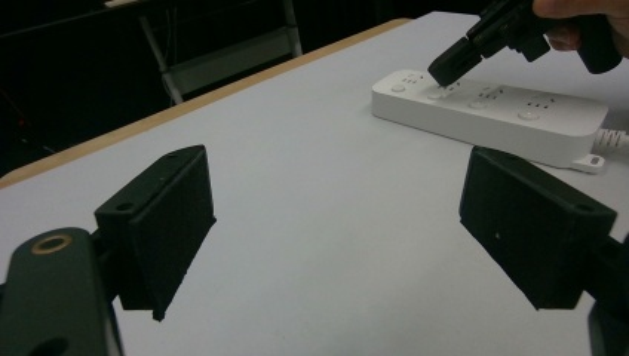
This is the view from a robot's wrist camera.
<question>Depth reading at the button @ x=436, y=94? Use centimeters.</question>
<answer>The depth of the button @ x=436, y=94 is 31.8 centimeters.</answer>
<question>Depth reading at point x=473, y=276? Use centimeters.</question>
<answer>The depth of point x=473, y=276 is 19.4 centimeters.</answer>
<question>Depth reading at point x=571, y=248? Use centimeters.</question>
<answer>The depth of point x=571, y=248 is 6.8 centimeters.</answer>
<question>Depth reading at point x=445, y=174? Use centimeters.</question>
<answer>The depth of point x=445, y=174 is 27.2 centimeters.</answer>
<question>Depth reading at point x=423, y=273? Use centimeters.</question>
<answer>The depth of point x=423, y=273 is 20.2 centimeters.</answer>
